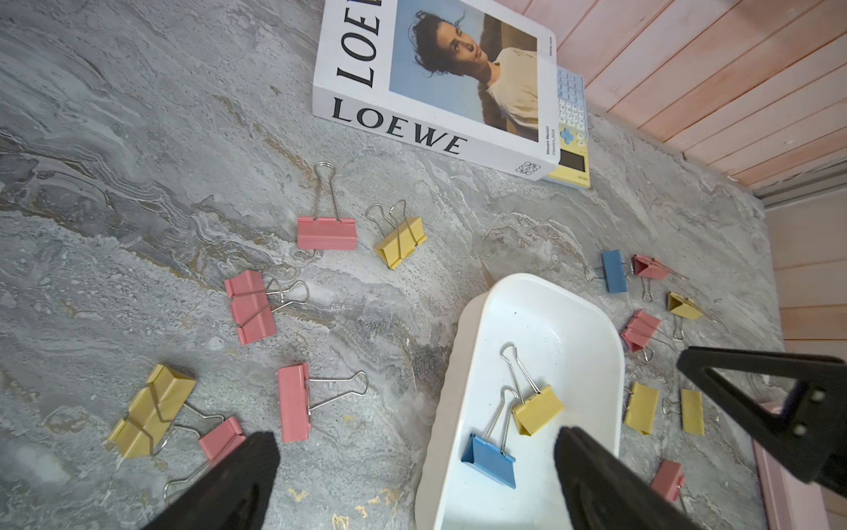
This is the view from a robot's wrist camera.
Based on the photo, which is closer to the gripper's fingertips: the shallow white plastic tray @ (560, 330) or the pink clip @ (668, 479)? The shallow white plastic tray
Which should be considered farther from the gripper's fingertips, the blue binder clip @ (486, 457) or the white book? The white book
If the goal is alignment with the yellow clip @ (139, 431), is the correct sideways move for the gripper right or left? Left
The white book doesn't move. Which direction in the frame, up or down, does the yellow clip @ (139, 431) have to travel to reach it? Up
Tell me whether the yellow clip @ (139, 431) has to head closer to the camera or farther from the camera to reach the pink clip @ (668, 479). Farther
